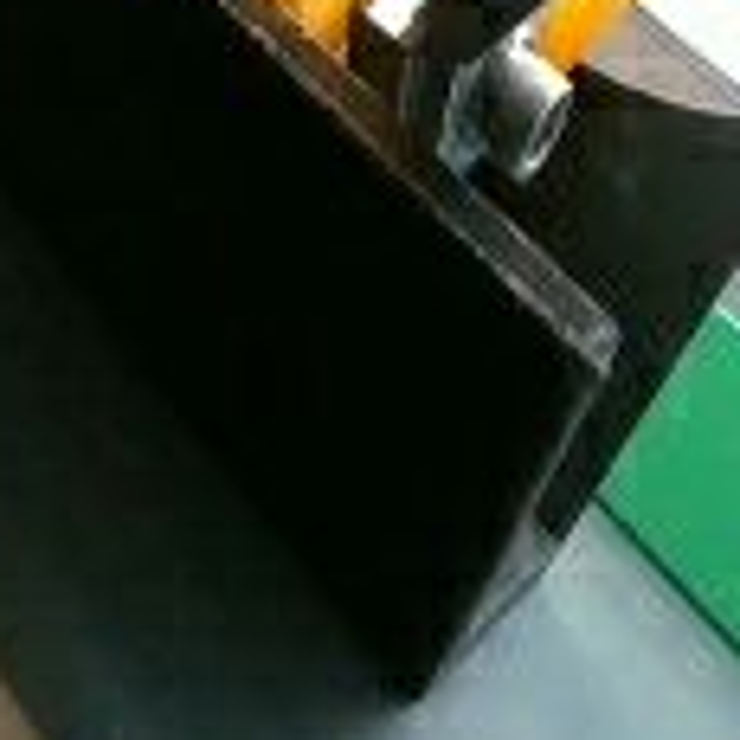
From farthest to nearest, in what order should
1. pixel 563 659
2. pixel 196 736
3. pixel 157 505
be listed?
1. pixel 563 659
2. pixel 157 505
3. pixel 196 736

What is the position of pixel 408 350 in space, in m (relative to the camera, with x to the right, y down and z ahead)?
(0.003, -0.001, 0.092)

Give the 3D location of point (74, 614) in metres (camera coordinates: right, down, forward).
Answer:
(-0.024, 0.015, 0.078)

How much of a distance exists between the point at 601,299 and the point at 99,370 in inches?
3.72

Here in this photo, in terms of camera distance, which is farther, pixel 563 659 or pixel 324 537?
pixel 563 659

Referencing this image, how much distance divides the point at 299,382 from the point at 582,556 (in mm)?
134

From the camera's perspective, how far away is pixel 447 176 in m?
0.088

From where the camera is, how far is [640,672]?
7.49 inches

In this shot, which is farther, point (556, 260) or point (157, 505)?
point (556, 260)

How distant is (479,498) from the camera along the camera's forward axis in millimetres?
93

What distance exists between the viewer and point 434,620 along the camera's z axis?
10.3cm

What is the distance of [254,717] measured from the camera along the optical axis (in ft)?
0.286

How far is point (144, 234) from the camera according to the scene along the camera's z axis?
0.363 ft

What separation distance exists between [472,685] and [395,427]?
4.2cm

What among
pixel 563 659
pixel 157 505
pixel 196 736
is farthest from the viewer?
pixel 563 659

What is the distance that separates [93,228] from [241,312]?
24 mm

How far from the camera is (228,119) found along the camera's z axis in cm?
9.5

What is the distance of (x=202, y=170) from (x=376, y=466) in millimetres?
28

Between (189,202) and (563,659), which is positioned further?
(563,659)

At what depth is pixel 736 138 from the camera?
0.560 feet

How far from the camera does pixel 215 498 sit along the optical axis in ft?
0.366

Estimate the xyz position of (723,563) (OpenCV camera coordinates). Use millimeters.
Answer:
(89, 37, 274)

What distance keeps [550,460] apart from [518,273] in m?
0.013
